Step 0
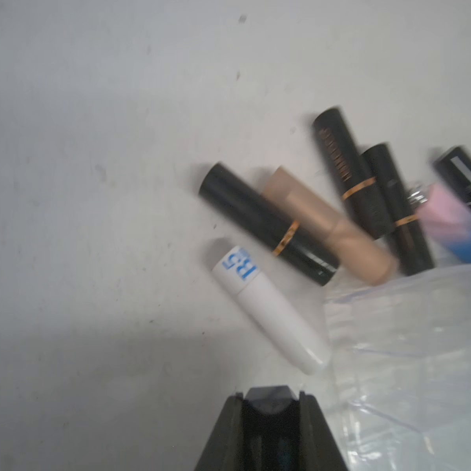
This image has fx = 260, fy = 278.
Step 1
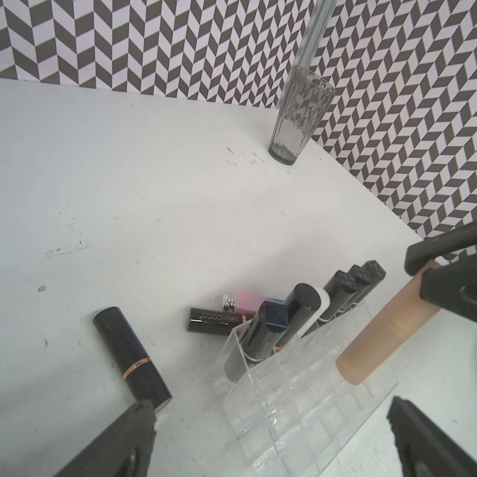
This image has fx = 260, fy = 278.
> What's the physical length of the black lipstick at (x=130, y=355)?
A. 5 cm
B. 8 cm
B
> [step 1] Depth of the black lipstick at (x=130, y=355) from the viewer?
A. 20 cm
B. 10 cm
A
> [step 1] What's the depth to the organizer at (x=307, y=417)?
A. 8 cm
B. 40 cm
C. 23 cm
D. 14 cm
C
